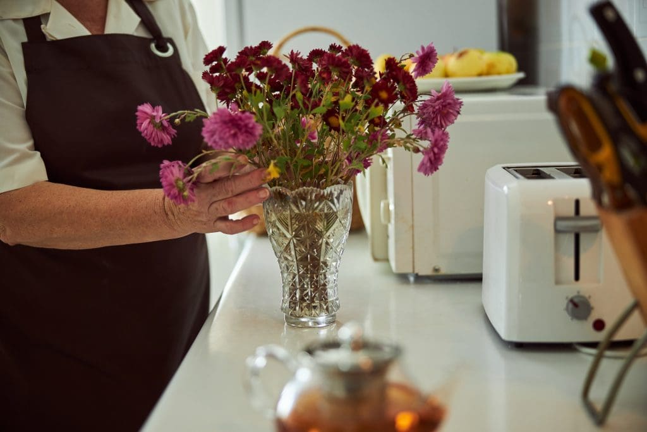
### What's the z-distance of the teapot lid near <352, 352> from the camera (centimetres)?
108.2 centimetres

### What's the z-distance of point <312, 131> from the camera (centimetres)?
144.3 centimetres

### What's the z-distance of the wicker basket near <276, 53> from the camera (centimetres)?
238.5 centimetres

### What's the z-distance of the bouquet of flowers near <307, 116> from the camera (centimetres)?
140.9 centimetres

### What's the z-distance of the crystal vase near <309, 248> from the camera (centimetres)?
147.9 centimetres

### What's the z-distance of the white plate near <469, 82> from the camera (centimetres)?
185.3 centimetres

